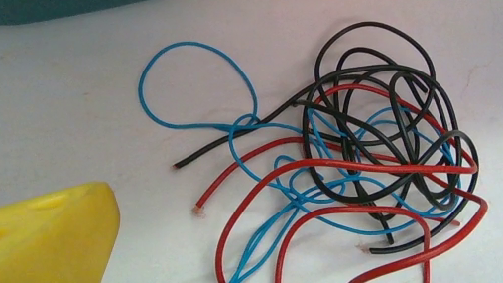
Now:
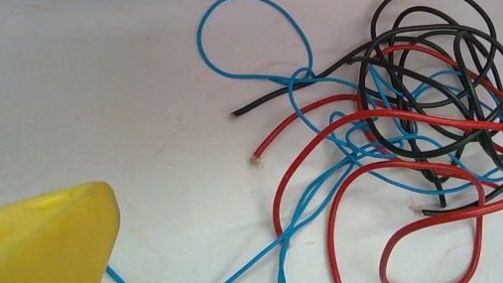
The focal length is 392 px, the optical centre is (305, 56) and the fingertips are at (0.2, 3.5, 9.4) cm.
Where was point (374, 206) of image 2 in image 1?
[322, 248]
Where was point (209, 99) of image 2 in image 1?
[151, 152]
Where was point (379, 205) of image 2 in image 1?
[327, 247]
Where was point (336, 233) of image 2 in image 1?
[284, 280]
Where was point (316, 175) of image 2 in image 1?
[261, 222]
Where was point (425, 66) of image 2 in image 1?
[371, 102]
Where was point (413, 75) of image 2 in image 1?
[350, 120]
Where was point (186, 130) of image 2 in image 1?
[127, 185]
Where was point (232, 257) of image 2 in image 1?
out of view
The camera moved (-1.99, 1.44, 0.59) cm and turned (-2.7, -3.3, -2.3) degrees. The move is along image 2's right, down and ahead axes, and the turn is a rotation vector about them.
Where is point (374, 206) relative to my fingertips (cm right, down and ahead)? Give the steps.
Match in image 1: (322, 248)
Lens distortion: small
Corrected for the turn = (322, 248) rotated by (2.7, 3.3, 2.3) degrees = (337, 227)
Disparity in x = 337 − 374 = -37 px
Pixels from centre = 337 − 305 = 32 px
Depth = (focal length × move right − pixels from centre × move ahead) / disparity = (392 × (-1.99) − 32 × 0.59) / (-37) = (-780.08 − 18.88) / (-37) = -798.96 / (-37) = 21.6 cm
Right of the camera = (x − centre x) × depth / focal length = (374 − 305) × 21.6 / 392 = 3.8 cm
Down from the camera = (y − centre y) × depth / focal length = (206 − 56) × 21.6 / 392 = 8.3 cm
From the fingertips = (right, down, depth) − fingertips = (3.8, 8.3, 21.6) − (0.2, 3.5, 9.4) = (3.6, 4.8, 12.2) cm
Between the fingers? no
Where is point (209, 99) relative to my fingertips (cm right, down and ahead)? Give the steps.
Match in image 1: (151, 152)
Lens distortion: small
Corrected for the turn = (151, 152) rotated by (2.7, 3.3, 2.3) degrees = (175, 125)
Disparity in x = 175 − 209 = -34 px
Pixels from centre = 175 − 305 = -130 px
Depth = (focal length × move right − pixels from centre × move ahead) / disparity = (392 × (-1.99) − (-130) × 0.59) / (-34) = (-780.08 − (-76.7)) / (-34) = -703.38 / (-34) = 20.7 cm
Right of the camera = (x − centre x) × depth / focal length = (209 − 305) × 20.7 / 392 = -5.1 cm
Down from the camera = (y − centre y) × depth / focal length = (99 − 56) × 20.7 / 392 = 2.3 cm
From the fingertips = (right, down, depth) − fingertips = (-5.1, 2.3, 20.7) − (0.2, 3.5, 9.4) = (-5.3, -1.2, 11.3) cm
Between the fingers? no
